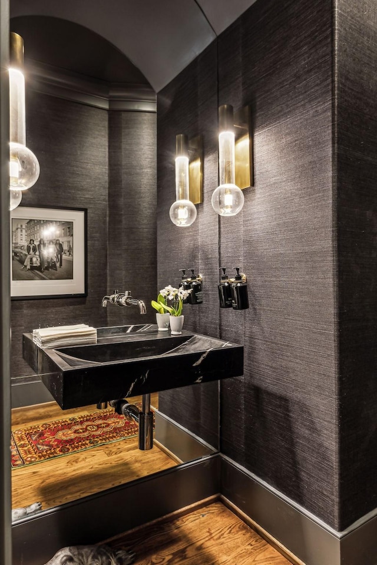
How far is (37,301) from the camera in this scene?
152cm

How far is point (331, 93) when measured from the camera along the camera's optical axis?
138cm

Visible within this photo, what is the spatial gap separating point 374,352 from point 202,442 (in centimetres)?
103

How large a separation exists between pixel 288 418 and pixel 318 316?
0.48 meters

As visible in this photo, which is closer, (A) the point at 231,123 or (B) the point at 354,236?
(B) the point at 354,236

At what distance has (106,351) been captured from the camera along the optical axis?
5.57 ft

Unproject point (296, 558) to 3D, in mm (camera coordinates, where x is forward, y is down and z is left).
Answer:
(1510, 1154, -450)

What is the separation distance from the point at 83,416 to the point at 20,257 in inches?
29.7

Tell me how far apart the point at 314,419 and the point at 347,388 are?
186 mm

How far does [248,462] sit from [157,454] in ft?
1.48

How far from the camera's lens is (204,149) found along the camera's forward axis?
202 cm

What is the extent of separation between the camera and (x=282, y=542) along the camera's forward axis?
5.18 ft

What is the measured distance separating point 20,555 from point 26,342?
82cm

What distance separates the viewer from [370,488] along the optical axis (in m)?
1.49

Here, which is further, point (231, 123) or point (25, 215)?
point (231, 123)

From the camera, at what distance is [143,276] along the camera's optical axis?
1.82 m

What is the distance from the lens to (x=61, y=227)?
5.10 feet

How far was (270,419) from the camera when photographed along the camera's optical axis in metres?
1.67

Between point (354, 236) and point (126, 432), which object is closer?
point (354, 236)

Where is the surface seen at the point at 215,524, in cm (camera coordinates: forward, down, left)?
(176, 118, -13)

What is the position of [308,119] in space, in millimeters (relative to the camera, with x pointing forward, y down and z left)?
(1470, -663, -490)
